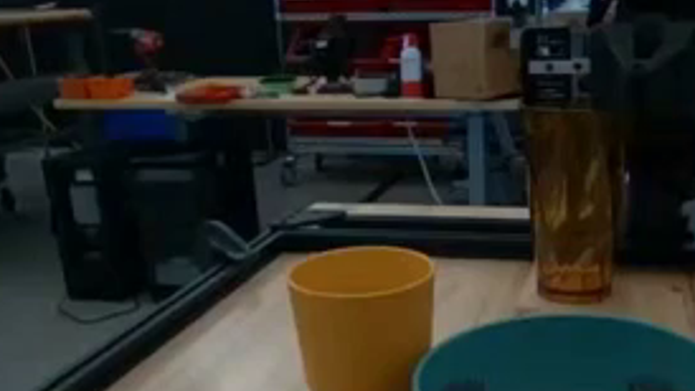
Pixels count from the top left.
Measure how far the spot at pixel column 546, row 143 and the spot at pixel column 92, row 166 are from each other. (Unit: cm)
267.6 cm.
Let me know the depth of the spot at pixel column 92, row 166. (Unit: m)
3.096 m.
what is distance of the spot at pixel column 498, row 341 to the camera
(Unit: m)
0.430 m.
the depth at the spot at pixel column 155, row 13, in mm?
4918 mm.
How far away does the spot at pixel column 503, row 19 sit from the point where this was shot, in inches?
107.0 in.
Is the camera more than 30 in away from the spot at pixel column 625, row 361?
Nope.
